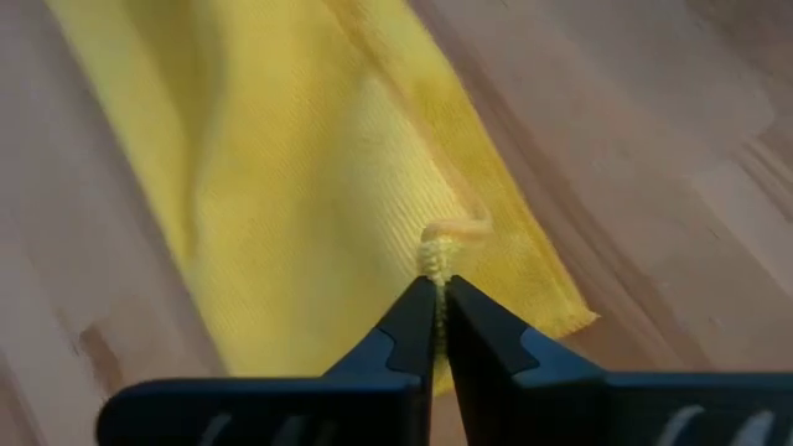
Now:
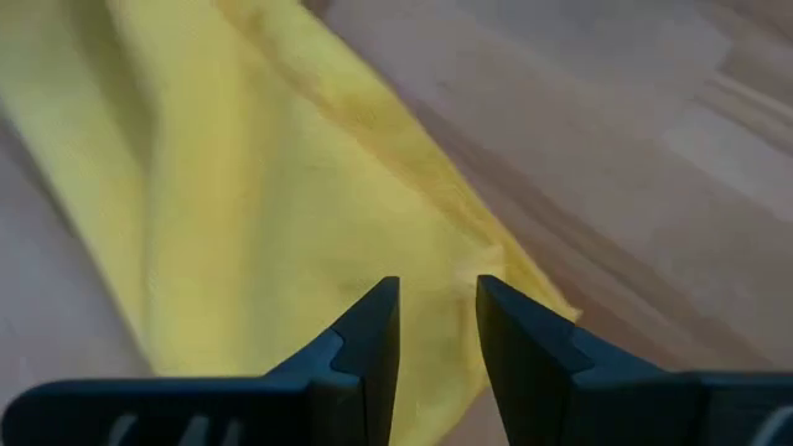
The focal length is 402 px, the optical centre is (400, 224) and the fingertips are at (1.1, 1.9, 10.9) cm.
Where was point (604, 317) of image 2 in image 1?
[610, 321]
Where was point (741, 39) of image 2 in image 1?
[783, 115]
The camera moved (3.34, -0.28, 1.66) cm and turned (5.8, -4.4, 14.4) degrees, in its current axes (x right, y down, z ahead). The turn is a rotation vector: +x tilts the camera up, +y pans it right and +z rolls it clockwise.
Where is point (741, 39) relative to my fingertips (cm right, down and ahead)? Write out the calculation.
Same point in image 1: (783, 115)
Lens distortion: small
Corrected for the turn = (783, 115) rotated by (-5.8, 4.4, -14.4) degrees = (794, 52)
Shift in x = 794 - 741 = 53 px
Pixels from centre = 794 - 400 = 394 px
Depth = (focal length · move right - pixels from centre · move ahead) / shift = (402 · 3.34 - 394 · 1.66) / 53 = (1342.68 - 654.04) / 53 = 688.64 / 53 = 13.0 cm
Right of the camera ≈ 11.2 cm
Down from the camera ≈ -6.0 cm
From the fingertips = (right, down, depth) - fingertips = (11.2, -6.0, 13.0) - (1.1, 1.9, 10.9) = (10.1, -7.9, 2.1) cm
Between the fingers? no
